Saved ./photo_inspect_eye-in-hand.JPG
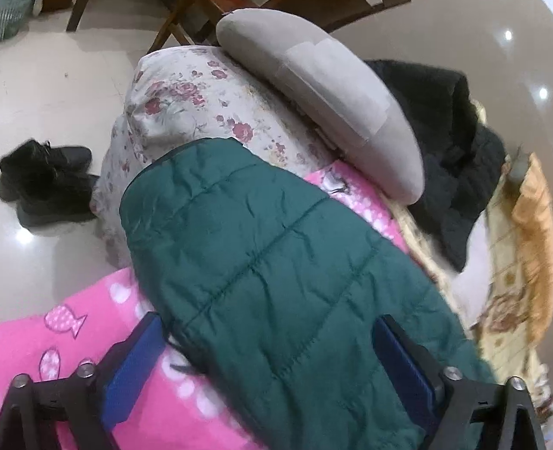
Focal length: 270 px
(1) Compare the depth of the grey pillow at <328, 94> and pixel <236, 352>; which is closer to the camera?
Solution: pixel <236, 352>
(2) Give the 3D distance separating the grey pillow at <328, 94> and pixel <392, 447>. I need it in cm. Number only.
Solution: 35.7
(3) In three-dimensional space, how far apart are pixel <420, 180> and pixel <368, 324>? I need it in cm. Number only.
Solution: 34.2
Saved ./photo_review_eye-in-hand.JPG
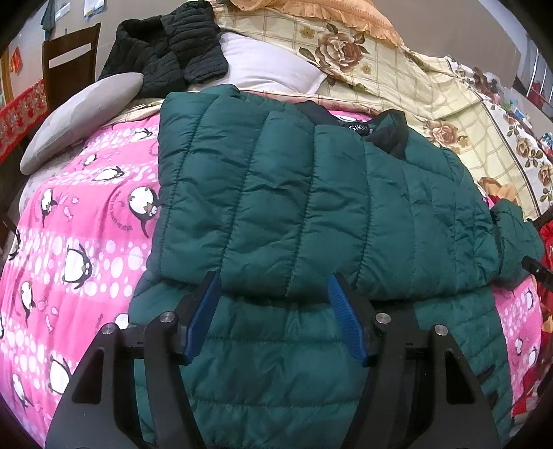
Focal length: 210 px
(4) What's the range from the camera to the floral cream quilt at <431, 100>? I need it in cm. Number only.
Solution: 63.7
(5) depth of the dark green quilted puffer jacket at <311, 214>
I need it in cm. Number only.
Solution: 14.3
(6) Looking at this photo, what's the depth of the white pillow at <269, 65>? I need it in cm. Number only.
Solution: 48.5
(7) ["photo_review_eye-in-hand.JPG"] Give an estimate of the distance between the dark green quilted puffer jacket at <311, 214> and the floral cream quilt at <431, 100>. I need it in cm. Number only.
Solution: 102.3
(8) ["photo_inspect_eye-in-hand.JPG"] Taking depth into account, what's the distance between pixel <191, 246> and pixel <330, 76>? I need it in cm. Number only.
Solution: 30.2
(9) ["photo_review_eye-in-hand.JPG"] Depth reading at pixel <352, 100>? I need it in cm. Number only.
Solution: 64.4
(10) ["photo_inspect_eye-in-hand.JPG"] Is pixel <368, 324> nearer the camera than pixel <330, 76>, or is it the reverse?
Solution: pixel <368, 324>
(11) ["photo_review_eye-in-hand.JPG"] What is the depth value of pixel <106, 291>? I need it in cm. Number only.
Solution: 15.6
